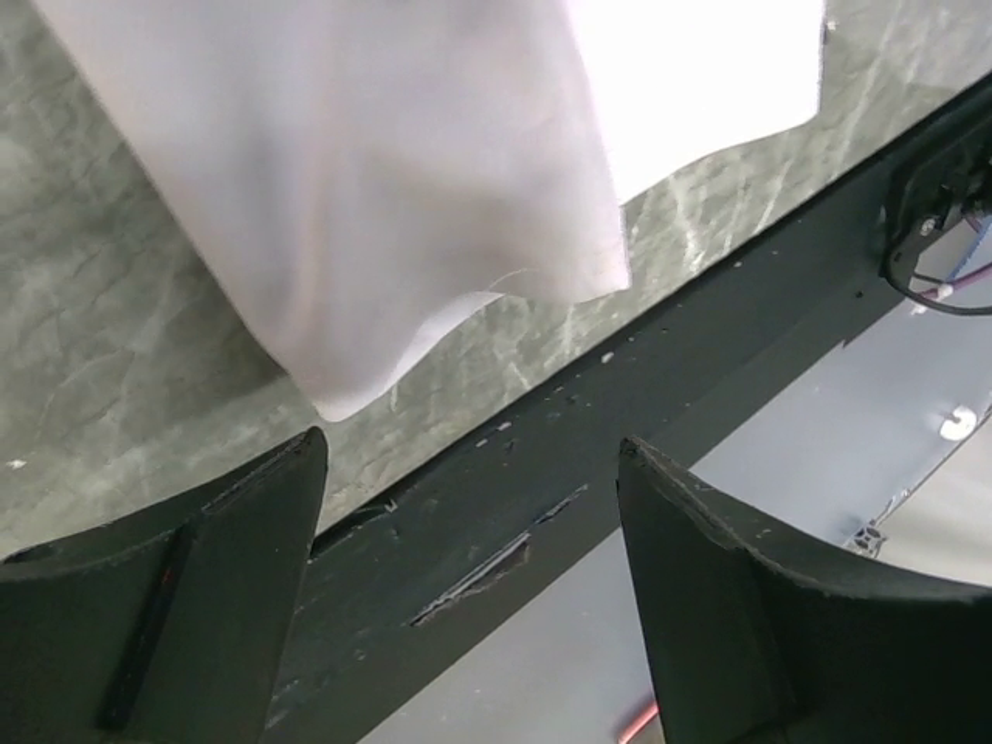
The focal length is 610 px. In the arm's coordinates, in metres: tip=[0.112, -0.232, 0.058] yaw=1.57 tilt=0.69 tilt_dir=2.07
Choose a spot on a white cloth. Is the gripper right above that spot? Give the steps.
White cloth: pixel (377, 166)
Where the gripper would land: (396, 377)
Gap right in the picture: about 0.000 m
Gap up in the picture: about 0.060 m
Picture right, in the arm's axes = (cos(yaw), sin(yaw)) = (cos(1.57), sin(1.57)) = (0.001, 1.000)
Picture up, in the arm's axes = (-sin(yaw), cos(yaw)) = (-1.000, 0.001)
Move = gap right * picture right + gap up * picture up = 0.000 * (0.001, 1.000) + 0.060 * (-1.000, 0.001) = (-0.060, 0.000) m
New position = tip + move = (0.112, -0.232) + (-0.060, 0.000) = (0.052, -0.232) m
Length of the move = sqrt((-0.060)^2 + 0.000^2) = 0.060 m
Lined up (within 0.02 m)? 0.060 >= 0.02, so no
